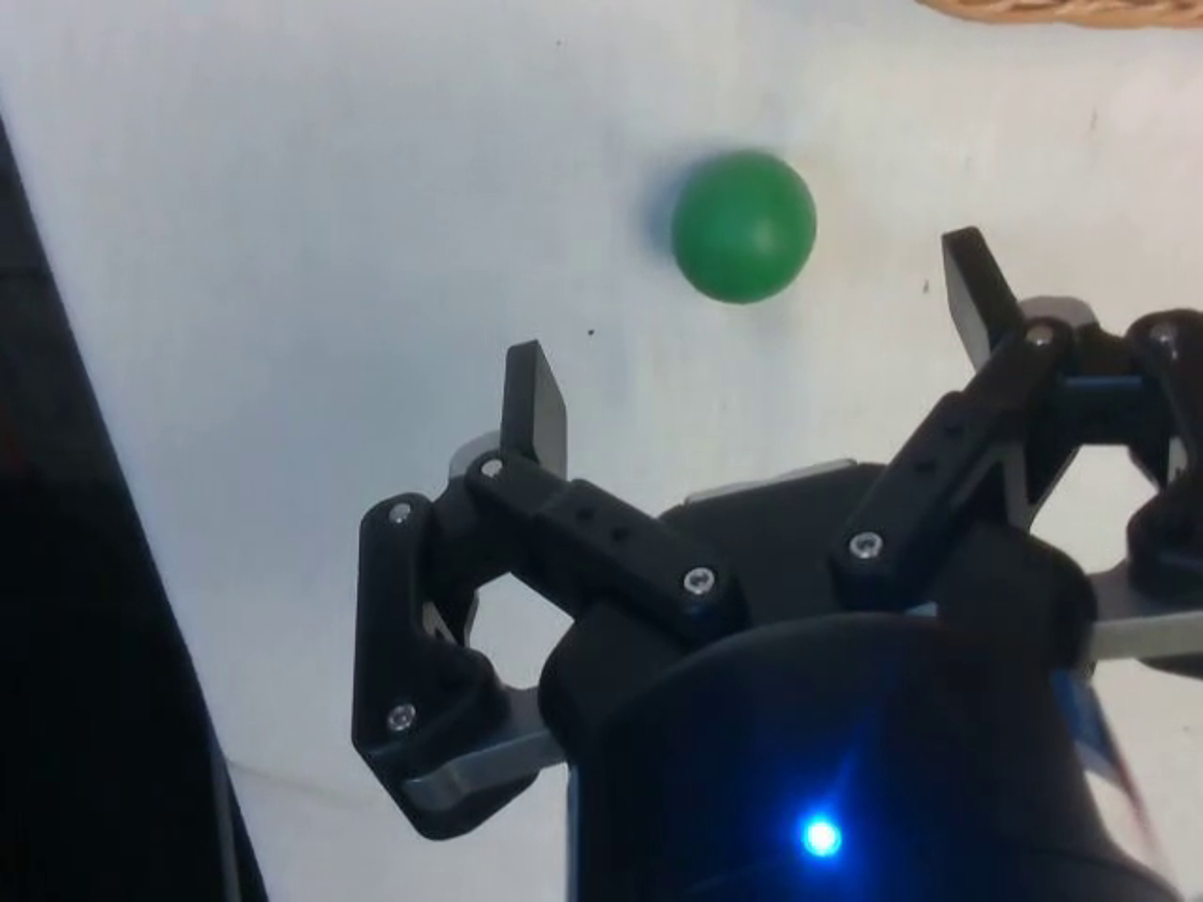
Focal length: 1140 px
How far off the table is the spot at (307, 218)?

0 mm

